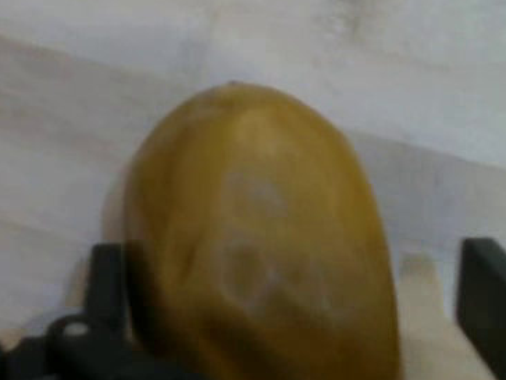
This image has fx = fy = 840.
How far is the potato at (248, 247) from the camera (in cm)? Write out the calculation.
Actual span ≈ 5.3 cm
Opposite edges: (128, 258), (385, 235)
Span in the image = √((385 - 128)² + (258 - 235)²) = 258 px
Distance = focal length · actual span / span in the image = 840 · 5.3 / 258 = 17.3 cm
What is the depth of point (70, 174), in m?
0.22
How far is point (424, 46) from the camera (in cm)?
23.3
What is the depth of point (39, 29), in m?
0.23
